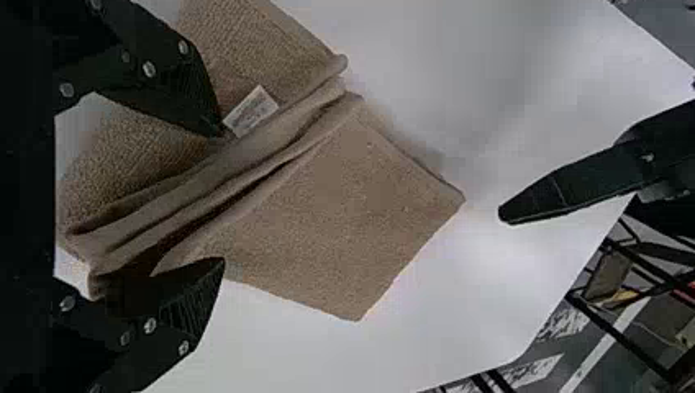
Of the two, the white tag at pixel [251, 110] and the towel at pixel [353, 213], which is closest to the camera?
the white tag
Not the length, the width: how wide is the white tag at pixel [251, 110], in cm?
approx. 1.7 centimetres
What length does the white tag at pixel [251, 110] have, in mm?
approx. 35 millimetres
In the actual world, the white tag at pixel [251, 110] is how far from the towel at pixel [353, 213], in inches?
approx. 4.9 inches
